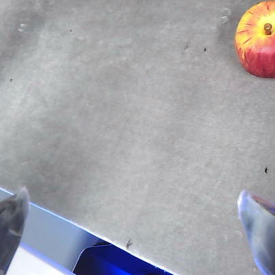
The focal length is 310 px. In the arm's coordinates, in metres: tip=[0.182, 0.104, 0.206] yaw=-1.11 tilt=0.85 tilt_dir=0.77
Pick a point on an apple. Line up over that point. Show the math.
Apple: at (271, 38)
Spot straight below the gripper: (197, 245)
Error right in the picture ~ 0.091 m
Error up in the picture ~ 0.176 m
Picture right, in the arm's axes = (cos(yaw), sin(yaw)) = (cos(-1.11), sin(-1.11)) = (0.445, -0.896)
Picture up, in the arm's axes = (-sin(yaw), cos(yaw)) = (0.896, 0.445)
Move = error right * picture right + error up * picture up = 0.091 * (0.445, -0.896) + 0.176 * (0.896, 0.445) = (0.198, -0.003) m
Target = tip + move = (0.182, 0.104) + (0.198, -0.003) = (0.380, 0.101) m
Length of the move = sqrt(0.198**2 + (-0.003)**2) = 0.198 m
Already lined up (within 0.02 m)? 0.198 >= 0.02, so no
